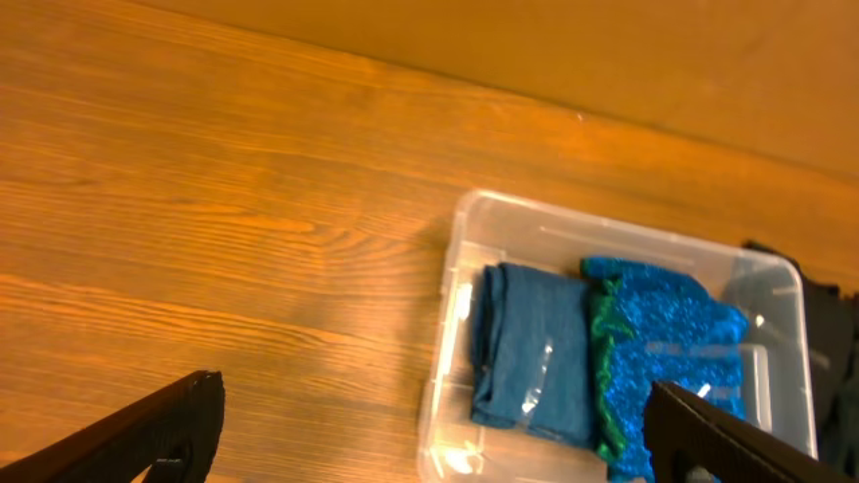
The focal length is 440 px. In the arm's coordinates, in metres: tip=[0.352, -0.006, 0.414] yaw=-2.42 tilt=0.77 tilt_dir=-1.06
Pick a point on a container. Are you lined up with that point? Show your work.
Container: pixel (517, 230)
Where the gripper would land, going straight down: (355, 378)
Error right in the image ~ 0.165 m
Error up in the image ~ 0.161 m
Image right, in the arm's axes = (cos(yaw), sin(yaw)) = (cos(-2.42), sin(-2.42)) = (-0.751, -0.661)
Image up, in the arm's axes = (-sin(yaw), cos(yaw)) = (0.661, -0.751)
Move = error right * image right + error up * image up = 0.165 * (-0.751, -0.661) + 0.161 * (0.661, -0.751) = (-0.017, -0.230) m
Goal = tip + move = (0.352, -0.006) + (-0.017, -0.230) = (0.335, -0.236) m
Length of the move = sqrt((-0.017)**2 + (-0.230)**2) = 0.231 m
Lined up (within 0.02 m)? 0.231 >= 0.02, so no
